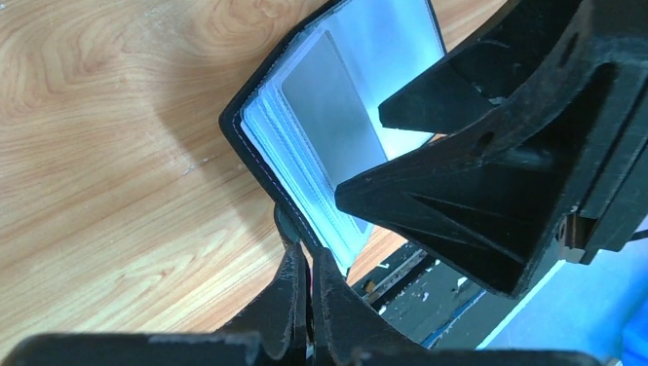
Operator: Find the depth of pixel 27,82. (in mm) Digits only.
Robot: 146
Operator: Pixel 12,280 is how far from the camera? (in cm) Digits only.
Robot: 15.5
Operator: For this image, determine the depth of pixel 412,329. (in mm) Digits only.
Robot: 313
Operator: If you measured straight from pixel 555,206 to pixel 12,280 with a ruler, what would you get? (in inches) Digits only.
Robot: 7.5
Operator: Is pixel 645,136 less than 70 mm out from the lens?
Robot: No
